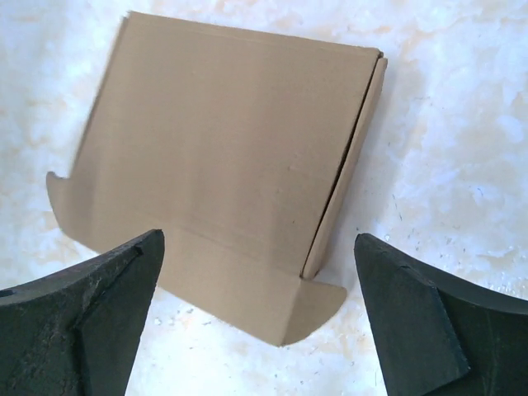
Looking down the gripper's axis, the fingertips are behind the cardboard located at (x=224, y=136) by 14 centimetres.
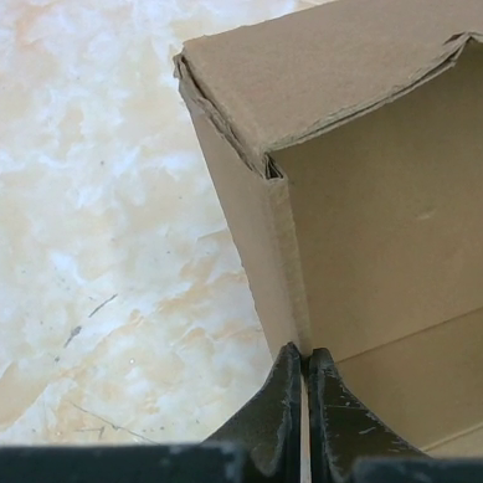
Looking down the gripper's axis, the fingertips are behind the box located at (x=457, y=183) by 8 centimetres.
